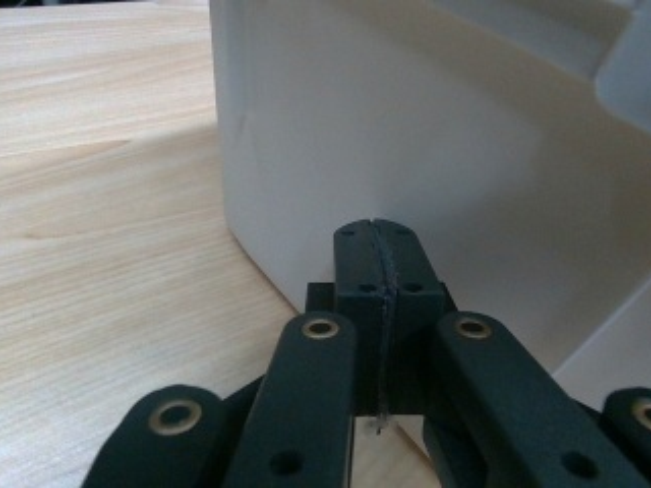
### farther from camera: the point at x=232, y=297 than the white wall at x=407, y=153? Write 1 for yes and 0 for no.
1

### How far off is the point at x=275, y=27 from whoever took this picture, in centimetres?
10.8

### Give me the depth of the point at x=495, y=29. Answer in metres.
0.069

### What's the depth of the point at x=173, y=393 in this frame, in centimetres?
6.2

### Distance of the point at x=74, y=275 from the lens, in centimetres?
16.6

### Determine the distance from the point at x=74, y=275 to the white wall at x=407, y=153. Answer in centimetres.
13.8

